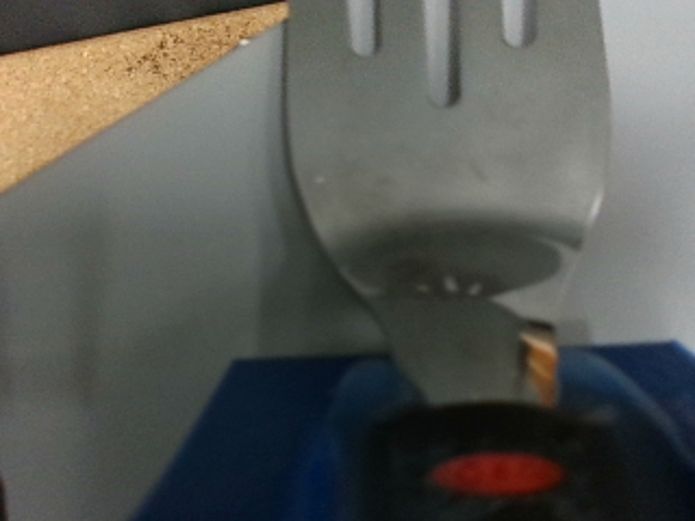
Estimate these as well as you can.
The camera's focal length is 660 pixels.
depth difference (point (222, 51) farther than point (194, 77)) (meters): 0.27
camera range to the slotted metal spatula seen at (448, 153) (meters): 0.09
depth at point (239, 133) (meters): 0.09
